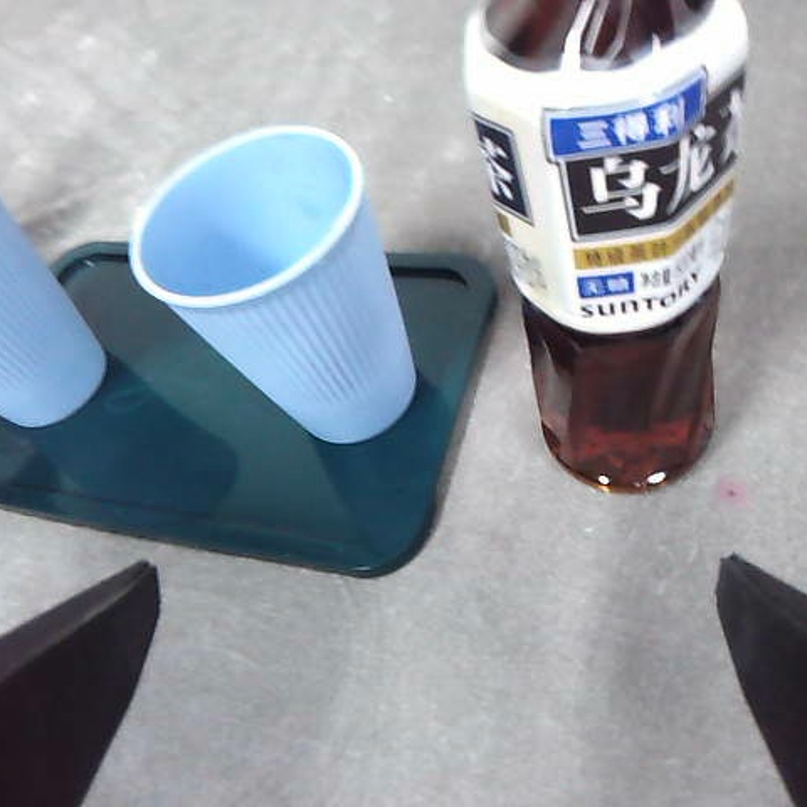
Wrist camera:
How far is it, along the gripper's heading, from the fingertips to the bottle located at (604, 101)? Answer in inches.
2.2 inches
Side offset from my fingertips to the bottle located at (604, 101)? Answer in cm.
3.2 centimetres to the right
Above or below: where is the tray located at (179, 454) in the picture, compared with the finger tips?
above
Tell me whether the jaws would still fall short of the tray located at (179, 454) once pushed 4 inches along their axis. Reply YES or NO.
YES
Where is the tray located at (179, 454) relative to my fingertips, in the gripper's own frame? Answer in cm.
11.5 centimetres to the left, 7.2 centimetres down and 20.1 centimetres forward
